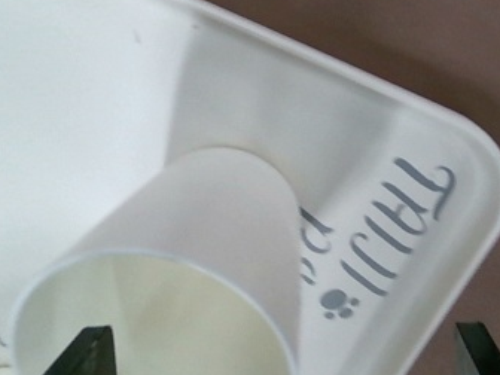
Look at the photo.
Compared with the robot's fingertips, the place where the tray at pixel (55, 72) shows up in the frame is higher.
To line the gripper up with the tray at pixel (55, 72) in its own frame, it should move 9 cm to the left and 7 cm up.
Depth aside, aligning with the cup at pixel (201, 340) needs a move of 3 cm to the left and 2 cm down.
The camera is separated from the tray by 21 cm.
